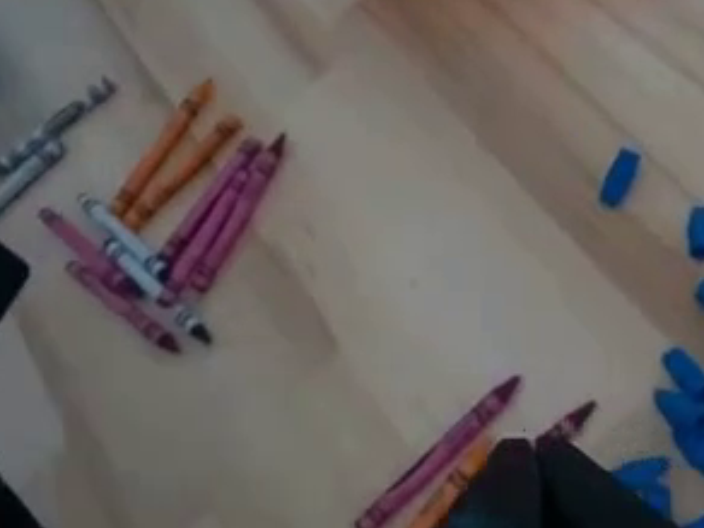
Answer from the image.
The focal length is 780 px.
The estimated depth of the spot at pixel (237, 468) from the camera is 360mm.
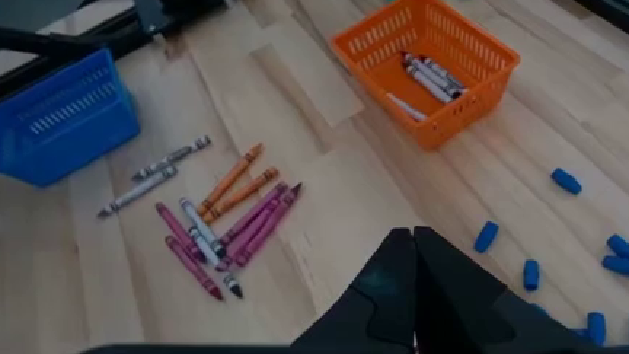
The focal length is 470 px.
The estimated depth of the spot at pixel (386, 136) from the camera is 453mm.
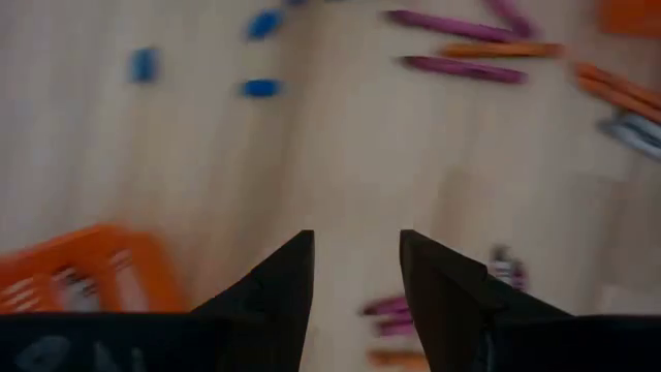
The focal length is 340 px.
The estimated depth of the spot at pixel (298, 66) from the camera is 233mm.
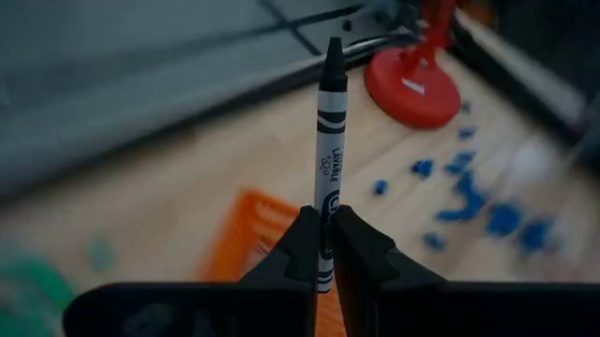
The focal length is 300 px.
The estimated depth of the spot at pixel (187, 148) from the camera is 303mm.
